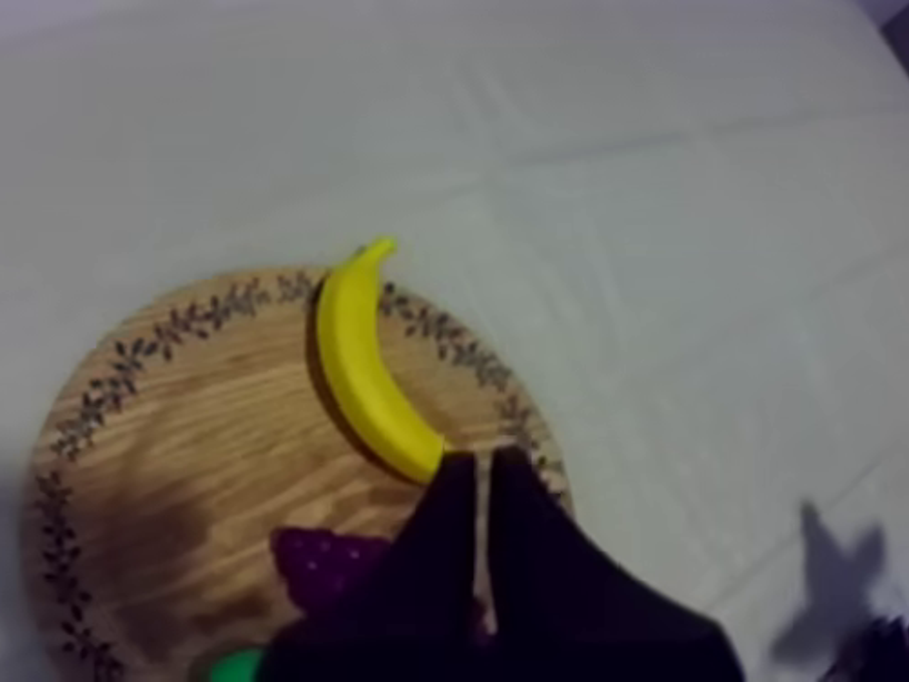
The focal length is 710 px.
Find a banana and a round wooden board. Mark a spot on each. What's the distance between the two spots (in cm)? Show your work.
Banana: pixel (390, 427), depth ≈ 38.3 cm
Round wooden board: pixel (200, 454), depth ≈ 36.6 cm
Difference across the image ≈ 10.7 cm
Depth difference = 38.3 - 36.6 = 1.7 cm
Straight-line distance = √(difference across the image² + depth difference²) = √(10.7² + 1.7²) = 10.8 cm
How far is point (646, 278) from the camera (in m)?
0.523
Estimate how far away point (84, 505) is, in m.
0.332
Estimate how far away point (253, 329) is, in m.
0.401
